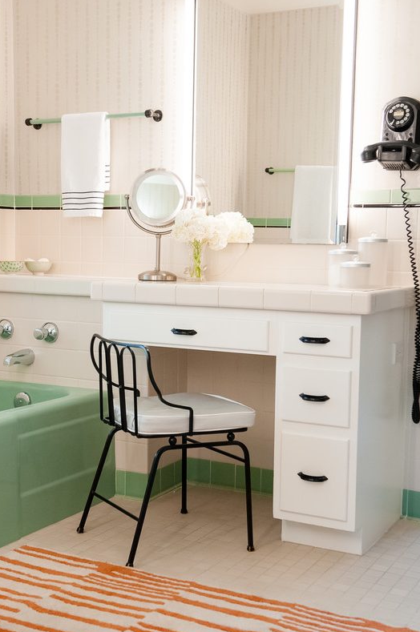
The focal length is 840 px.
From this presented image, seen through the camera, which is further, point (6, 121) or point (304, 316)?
point (6, 121)

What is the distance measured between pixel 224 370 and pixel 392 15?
153 centimetres

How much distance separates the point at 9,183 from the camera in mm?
3938

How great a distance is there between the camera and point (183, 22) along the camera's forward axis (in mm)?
3520

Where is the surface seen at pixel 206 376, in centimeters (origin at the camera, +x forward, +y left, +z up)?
(358, 2, -26)

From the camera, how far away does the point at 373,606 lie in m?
2.39

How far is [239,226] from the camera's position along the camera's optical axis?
329cm

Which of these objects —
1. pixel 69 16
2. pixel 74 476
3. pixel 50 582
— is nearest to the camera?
pixel 50 582

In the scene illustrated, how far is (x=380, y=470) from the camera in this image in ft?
9.62

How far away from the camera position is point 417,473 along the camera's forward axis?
10.4 ft

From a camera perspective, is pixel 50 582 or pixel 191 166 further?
pixel 191 166

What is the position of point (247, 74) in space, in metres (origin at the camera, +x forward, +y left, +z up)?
(3.37, -0.15, 0.96)

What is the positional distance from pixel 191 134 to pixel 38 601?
6.53ft

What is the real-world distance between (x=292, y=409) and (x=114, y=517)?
2.72ft

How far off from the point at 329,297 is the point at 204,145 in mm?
1113

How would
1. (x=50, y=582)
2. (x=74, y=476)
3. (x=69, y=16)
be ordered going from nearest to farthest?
1. (x=50, y=582)
2. (x=74, y=476)
3. (x=69, y=16)

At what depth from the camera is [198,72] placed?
3488 millimetres

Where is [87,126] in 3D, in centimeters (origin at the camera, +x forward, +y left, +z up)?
(366, 53, 82)

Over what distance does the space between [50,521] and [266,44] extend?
1.99m

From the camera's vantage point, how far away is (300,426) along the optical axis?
2783 mm

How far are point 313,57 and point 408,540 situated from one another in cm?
183

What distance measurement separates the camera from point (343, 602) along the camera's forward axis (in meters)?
2.41
